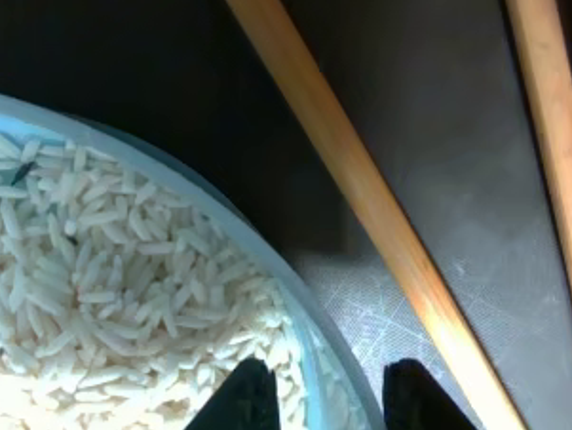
**Could you check which is nearer to the camera, pixel <344, 143> or pixel <523, 419>?
A) pixel <523, 419>
B) pixel <344, 143>**
B

**Could you check which is nearer to the camera, pixel <344, 242> or pixel <375, 423>?
A) pixel <375, 423>
B) pixel <344, 242>**
A

**Please report the distance between the lens and pixel <373, 115>.
A) 0.11 meters
B) 0.15 meters**
A

**What's the range from the camera to pixel <563, 162>?
A) 0.03 meters
B) 0.11 meters
C) 0.02 meters
D) 0.06 meters**
B

